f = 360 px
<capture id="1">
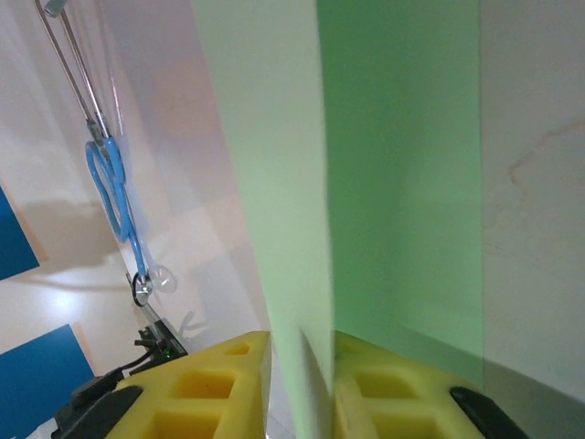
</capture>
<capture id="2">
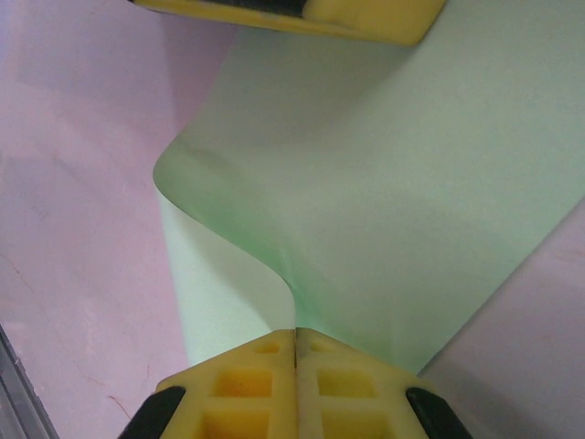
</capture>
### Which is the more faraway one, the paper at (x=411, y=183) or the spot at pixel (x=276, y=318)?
spot at pixel (x=276, y=318)

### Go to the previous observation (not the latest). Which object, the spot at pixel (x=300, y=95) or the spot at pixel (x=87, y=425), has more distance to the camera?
spot at pixel (x=300, y=95)

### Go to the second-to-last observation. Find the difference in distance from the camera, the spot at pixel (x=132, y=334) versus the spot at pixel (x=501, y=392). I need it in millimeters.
662

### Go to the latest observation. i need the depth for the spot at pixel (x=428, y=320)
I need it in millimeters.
83

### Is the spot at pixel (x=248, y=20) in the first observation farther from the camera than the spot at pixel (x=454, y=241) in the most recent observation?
yes

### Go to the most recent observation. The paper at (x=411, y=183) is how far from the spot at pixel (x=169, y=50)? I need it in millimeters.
104

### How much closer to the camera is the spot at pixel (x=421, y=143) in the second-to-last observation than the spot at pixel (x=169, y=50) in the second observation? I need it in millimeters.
61

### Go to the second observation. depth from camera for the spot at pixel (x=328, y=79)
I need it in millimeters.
95

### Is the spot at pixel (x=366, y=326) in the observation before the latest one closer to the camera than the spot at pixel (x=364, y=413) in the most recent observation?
no

